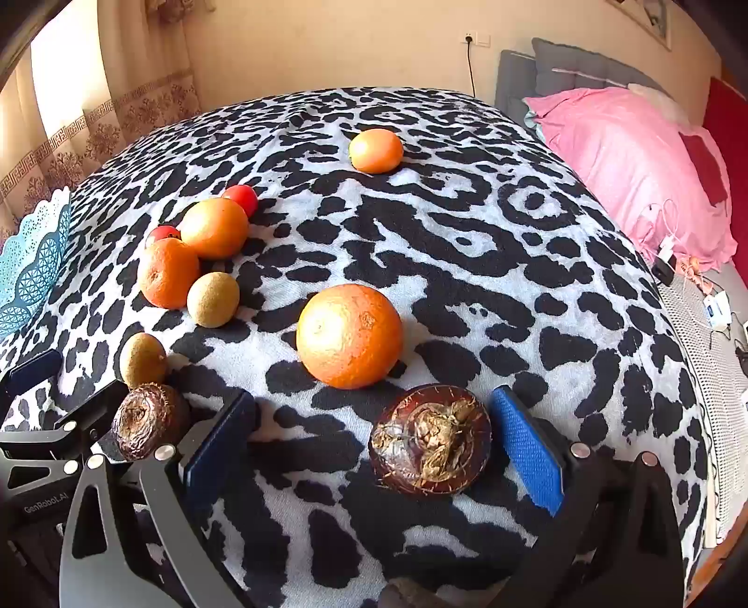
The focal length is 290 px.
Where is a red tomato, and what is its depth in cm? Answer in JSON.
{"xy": [242, 195], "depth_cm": 16.6}
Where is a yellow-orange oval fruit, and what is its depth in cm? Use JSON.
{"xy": [375, 150], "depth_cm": 18.9}
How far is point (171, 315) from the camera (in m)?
0.135
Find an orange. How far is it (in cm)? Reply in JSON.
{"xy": [349, 332], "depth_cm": 9.2}
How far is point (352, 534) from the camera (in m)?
0.079
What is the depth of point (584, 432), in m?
0.092
